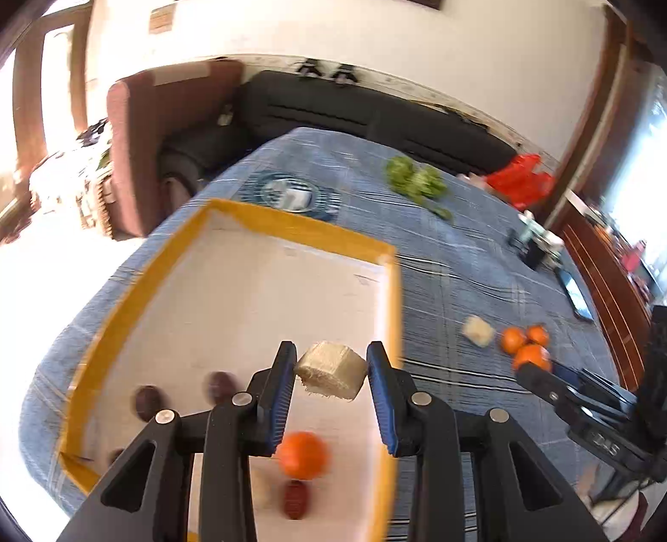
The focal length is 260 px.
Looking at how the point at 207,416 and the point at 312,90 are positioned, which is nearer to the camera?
the point at 207,416

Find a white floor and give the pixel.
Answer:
(70,299)

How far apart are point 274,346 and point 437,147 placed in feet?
4.849

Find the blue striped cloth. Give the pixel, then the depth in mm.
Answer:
[453,271], 341 mm

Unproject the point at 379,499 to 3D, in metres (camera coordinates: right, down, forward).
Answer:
(0.030, 0.145, 0.117)

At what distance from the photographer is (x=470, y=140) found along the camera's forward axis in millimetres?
1253

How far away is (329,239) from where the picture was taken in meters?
0.302

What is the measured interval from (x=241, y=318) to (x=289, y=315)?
4.6cm

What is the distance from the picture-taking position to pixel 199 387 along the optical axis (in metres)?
0.172

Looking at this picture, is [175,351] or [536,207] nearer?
[175,351]

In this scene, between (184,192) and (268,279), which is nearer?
(268,279)

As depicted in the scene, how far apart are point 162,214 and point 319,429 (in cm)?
152.6

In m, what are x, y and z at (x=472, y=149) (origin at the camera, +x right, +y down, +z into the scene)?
(0.817, -0.727, 1.272)

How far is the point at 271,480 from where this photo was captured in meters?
0.136

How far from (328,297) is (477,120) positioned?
1.724 m

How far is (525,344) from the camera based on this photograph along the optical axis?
0.864 ft

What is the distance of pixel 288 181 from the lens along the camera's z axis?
0.410m

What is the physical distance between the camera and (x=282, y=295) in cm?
25.9

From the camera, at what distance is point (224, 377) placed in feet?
0.544
